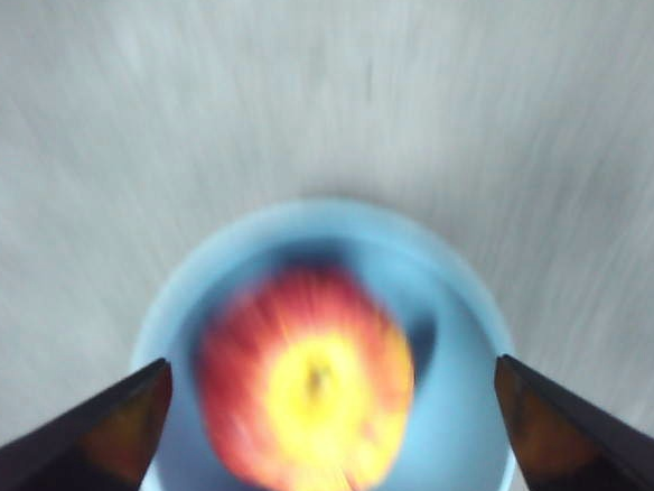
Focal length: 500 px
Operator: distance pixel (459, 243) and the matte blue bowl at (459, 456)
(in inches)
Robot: 3.6
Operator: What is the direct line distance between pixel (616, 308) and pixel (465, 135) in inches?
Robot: 4.0
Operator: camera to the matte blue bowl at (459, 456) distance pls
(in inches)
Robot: 7.1
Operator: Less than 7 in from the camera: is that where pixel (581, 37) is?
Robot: no
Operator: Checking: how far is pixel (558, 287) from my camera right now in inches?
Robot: 8.8
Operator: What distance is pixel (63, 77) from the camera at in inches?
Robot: 9.4
